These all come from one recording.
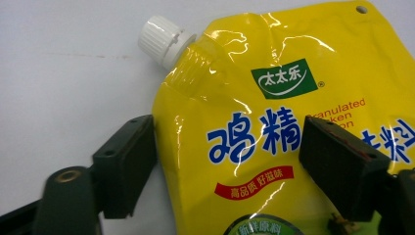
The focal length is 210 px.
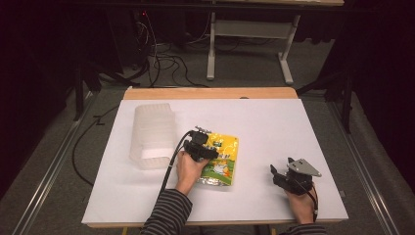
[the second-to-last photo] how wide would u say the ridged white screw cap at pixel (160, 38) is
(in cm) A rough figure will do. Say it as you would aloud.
Two centimetres
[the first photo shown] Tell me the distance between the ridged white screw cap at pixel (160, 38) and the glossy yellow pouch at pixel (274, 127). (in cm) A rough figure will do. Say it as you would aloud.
Seven centimetres
